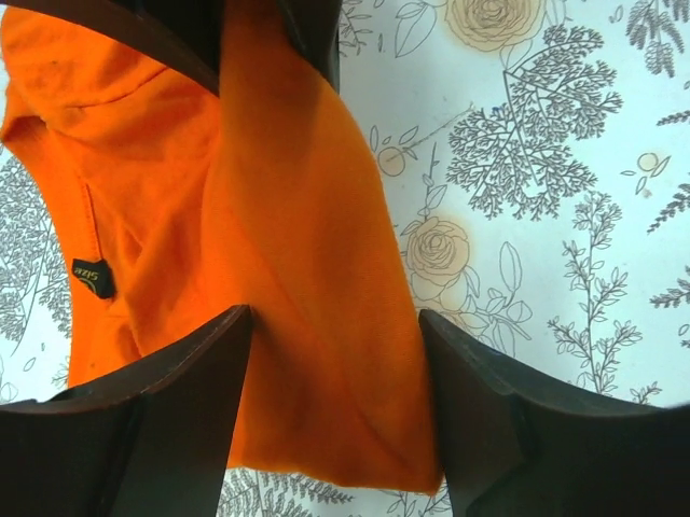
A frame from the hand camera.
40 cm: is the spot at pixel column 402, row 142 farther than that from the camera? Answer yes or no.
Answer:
No
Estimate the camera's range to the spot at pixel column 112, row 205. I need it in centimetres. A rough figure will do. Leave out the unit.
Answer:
18
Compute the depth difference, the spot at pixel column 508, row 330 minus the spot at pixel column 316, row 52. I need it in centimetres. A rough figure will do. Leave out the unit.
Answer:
5
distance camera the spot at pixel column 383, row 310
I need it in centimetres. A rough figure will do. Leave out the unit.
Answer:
12
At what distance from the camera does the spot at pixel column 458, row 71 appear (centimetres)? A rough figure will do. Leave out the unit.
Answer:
18
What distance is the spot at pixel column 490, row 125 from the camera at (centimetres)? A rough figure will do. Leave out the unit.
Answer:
18
